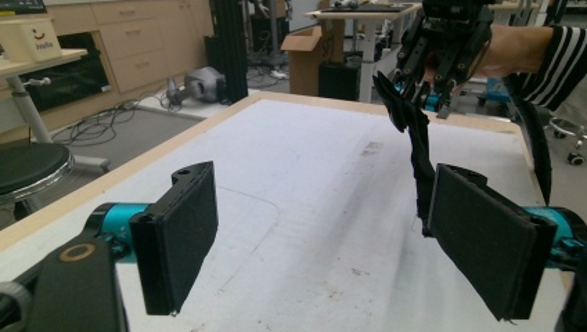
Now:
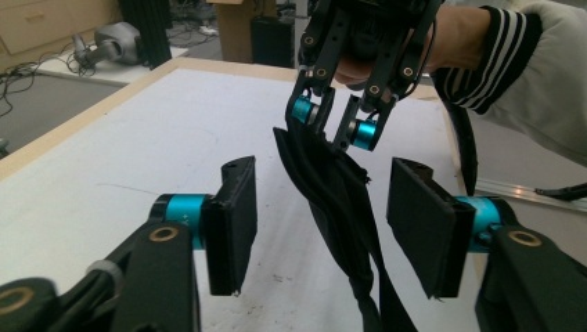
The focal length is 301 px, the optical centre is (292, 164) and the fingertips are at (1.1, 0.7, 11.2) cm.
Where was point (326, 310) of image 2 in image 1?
[402, 304]
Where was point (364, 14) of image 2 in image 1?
[438, 38]
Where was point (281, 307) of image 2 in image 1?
[360, 296]
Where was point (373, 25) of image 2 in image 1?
[444, 44]
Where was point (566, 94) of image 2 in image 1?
out of view
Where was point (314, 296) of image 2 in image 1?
[392, 291]
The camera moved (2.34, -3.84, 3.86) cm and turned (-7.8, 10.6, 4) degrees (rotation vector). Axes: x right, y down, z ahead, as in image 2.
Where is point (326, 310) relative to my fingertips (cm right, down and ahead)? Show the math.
Same point in image 1: (402, 304)
Lens distortion: small
Corrected for the turn = (402, 304) rotated by (7.8, -10.6, -4) degrees = (346, 246)
Disparity in y = 246 - 310 = -64 px
Pixels from centre = 246 - 164 = 82 px
Depth = (focal length × move down - pixels from centre × move ahead) / disparity = (301 × (-3.84) - 82 × 3.86) / (-64) = (-1155.84 - 316.52) / (-64) = -1472.36 / (-64) = 23.0 cm
Right of the camera = (x - centre x) × depth / focal length = (326 - 292) × 23.0 / 301 = 2.6 cm
Down from the camera = (y - centre y) × depth / focal length = (310 - 164) × 23.0 / 301 = 11.2 cm
From the fingertips = (right, down, depth) - fingertips = (2.6, 11.2, 23.0) - (1.1, 0.7, 11.2) = (1.5, 10.5, 11.8) cm
If I closed now, would that point be between the fingertips? no
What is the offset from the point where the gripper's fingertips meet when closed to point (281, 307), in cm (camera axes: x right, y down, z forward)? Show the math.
Same point in image 1: (360, 296)
Lens distortion: small
Corrected for the turn = (360, 296) rotated by (7.8, -10.6, -4) degrees = (308, 244)
Disparity in y = 244 - 307 = -63 px
Pixels from centre = 244 - 164 = 80 px
Depth = (focal length × move down - pixels from centre × move ahead) / disparity = (301 × (-3.84) - 80 × 3.86) / (-63) = (-1155.84 - 308.8) / (-63) = -1464.64 / (-63) = 23.2 cm
Right of the camera = (x - centre x) × depth / focal length = (281 - 292) × 23.2 / 301 = -0.8 cm
Down from the camera = (y - centre y) × depth / focal length = (307 - 164) × 23.2 / 301 = 11.0 cm
From the fingertips = (right, down, depth) - fingertips = (-0.8, 11.0, 23.2) - (1.1, 0.7, 11.2) = (-1.9, 10.3, 12.0) cm
If I closed now, would that point be between the fingertips? no
